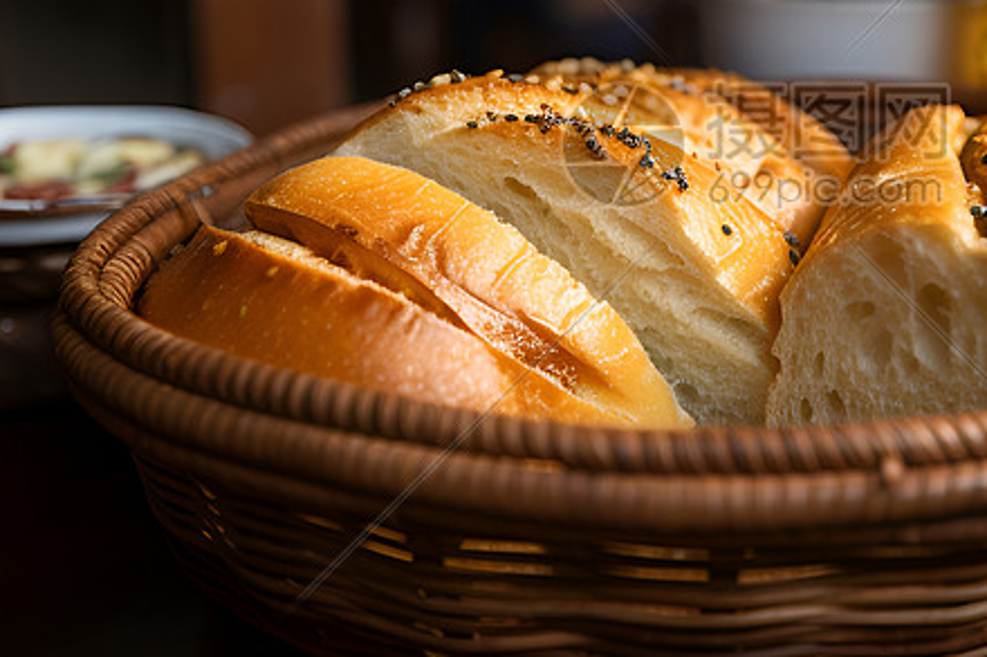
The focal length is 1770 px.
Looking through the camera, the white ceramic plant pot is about 0.642 meters away.
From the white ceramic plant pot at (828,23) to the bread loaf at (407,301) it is 0.279 meters.
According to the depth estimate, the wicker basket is 0.323 meters from the camera.
